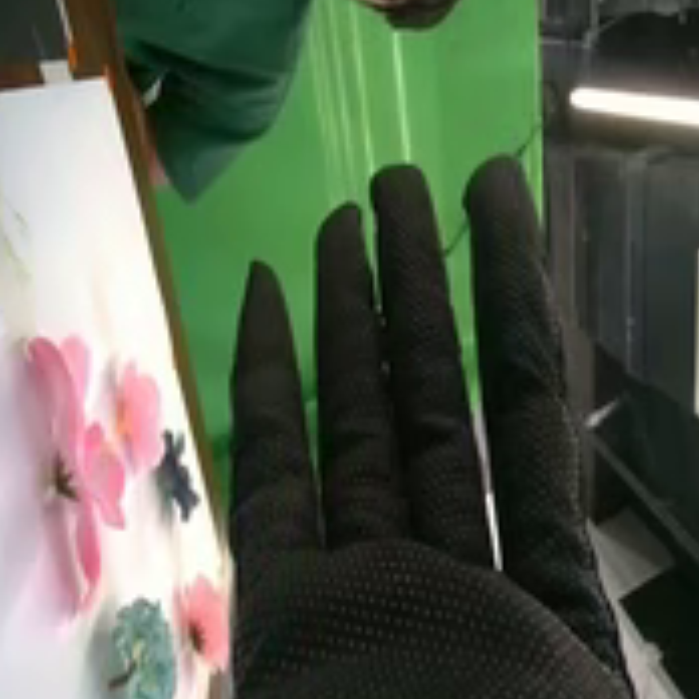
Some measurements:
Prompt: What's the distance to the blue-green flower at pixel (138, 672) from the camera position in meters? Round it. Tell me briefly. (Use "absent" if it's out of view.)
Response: Approximately 0.26 meters.

